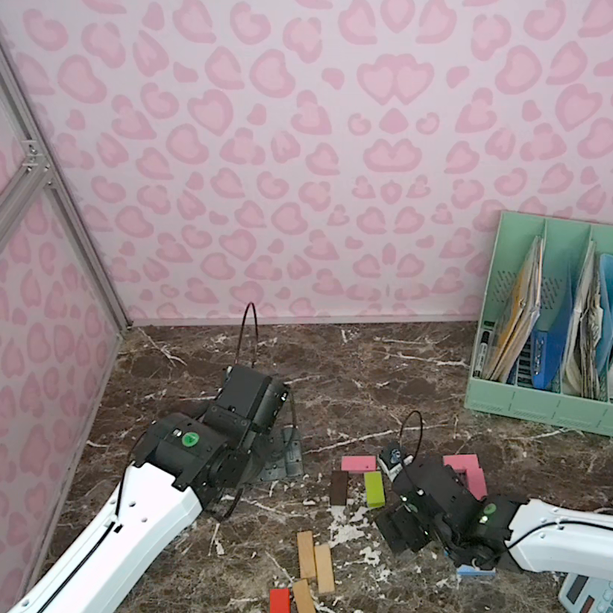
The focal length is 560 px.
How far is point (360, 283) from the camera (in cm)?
120.7
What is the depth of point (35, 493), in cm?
97.6
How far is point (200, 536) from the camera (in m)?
0.925
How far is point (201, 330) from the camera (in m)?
1.234
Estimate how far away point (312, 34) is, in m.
0.849
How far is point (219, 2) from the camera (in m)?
0.813
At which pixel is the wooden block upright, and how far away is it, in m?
(305, 541), 0.906 m
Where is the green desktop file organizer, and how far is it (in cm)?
(576, 324), 93.2 cm
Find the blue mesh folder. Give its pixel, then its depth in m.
(547, 350), 1.172 m
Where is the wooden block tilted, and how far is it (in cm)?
(323, 556), 89.4 cm
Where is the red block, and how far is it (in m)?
(280, 601), 0.853 m
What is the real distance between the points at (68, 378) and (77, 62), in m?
0.556
